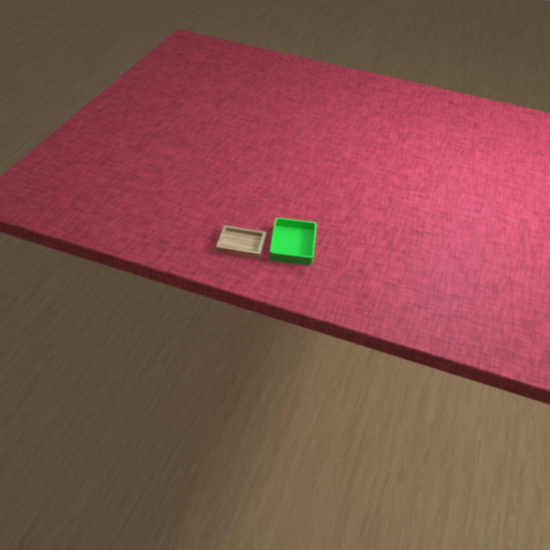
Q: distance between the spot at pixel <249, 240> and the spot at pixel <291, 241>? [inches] 2.9 inches
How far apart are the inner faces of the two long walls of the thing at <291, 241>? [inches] 2.8 inches
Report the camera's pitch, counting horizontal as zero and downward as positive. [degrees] 44°
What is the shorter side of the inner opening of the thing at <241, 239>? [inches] 2.0 inches
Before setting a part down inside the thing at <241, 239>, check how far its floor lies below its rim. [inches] 0.3 inches
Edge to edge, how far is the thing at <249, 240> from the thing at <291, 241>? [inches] 0.5 inches
